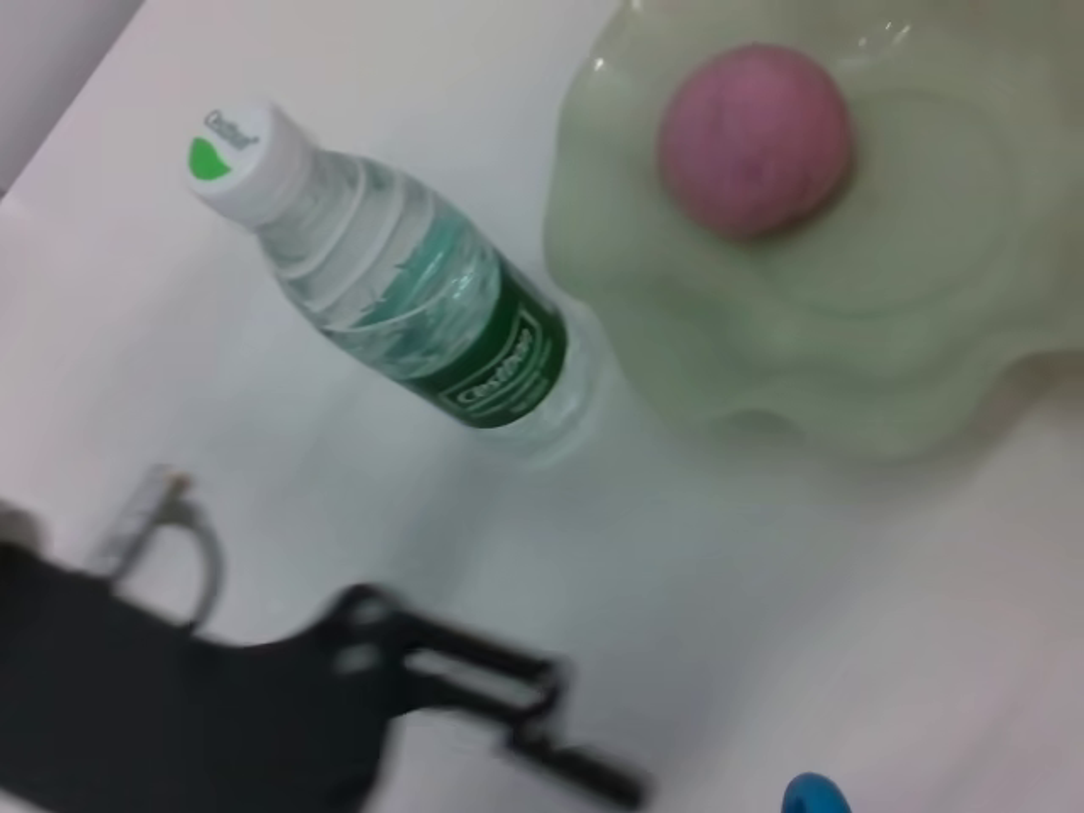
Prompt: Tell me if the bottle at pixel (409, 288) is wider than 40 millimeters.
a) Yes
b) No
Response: a) Yes

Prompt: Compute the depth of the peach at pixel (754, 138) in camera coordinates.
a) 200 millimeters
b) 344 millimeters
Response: b) 344 millimeters

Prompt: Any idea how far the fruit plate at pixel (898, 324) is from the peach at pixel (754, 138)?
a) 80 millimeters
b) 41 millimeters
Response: a) 80 millimeters

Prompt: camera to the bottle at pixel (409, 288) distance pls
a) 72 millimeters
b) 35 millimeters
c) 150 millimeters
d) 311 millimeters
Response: d) 311 millimeters

